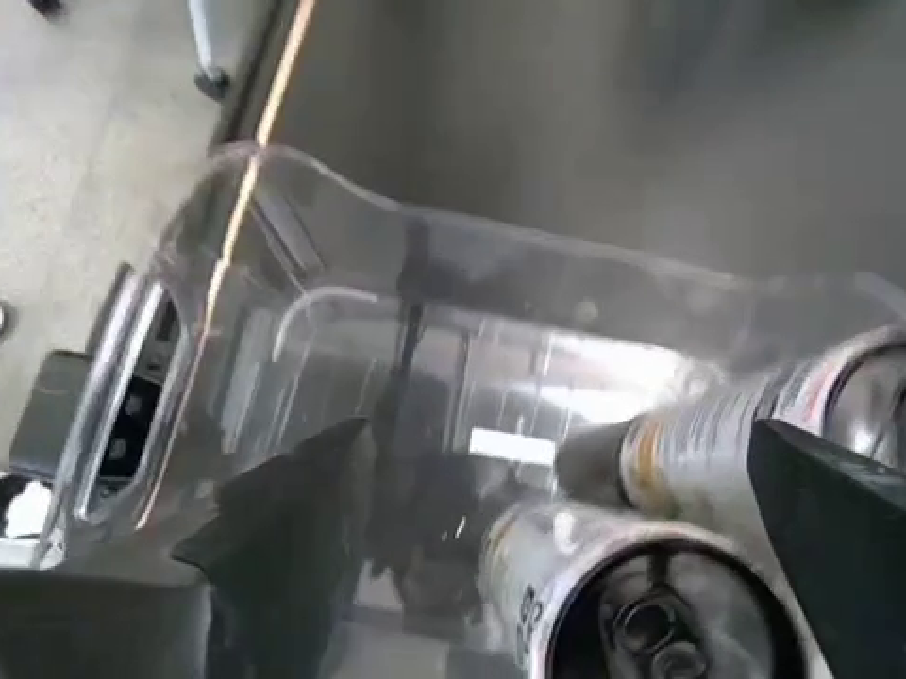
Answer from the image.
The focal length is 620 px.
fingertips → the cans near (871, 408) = 8 cm.
